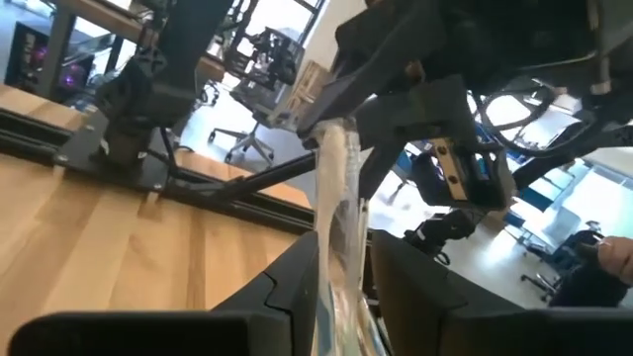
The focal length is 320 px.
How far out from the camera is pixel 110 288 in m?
0.296

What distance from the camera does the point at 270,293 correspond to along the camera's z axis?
0.064 metres

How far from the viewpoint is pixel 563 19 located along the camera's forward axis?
130 millimetres

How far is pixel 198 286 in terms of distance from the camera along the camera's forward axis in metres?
0.350

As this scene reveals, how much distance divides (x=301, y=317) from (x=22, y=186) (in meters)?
0.426

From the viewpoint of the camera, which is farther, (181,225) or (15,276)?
(181,225)

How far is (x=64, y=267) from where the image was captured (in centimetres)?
29.0

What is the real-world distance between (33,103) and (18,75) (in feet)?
5.642

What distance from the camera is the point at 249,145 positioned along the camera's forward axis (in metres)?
3.126

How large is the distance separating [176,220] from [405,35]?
38.5 centimetres

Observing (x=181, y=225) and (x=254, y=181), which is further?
(x=254, y=181)

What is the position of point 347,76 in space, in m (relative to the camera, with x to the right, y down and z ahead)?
(0.013, -0.048, 0.146)

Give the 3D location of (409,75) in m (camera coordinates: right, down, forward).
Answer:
(0.048, -0.055, 0.167)

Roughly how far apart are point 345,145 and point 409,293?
0.222ft

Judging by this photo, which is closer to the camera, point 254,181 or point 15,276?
point 15,276

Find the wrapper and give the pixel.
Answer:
(334, 218)

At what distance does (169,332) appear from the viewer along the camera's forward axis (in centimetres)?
3.5

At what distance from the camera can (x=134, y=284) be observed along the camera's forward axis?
1.027 ft
